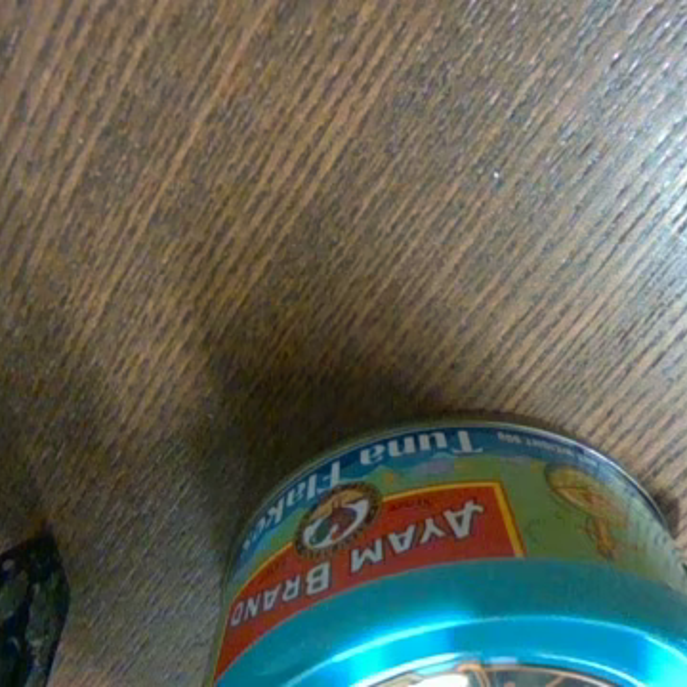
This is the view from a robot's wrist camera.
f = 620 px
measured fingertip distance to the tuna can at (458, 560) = 1.2 inches.
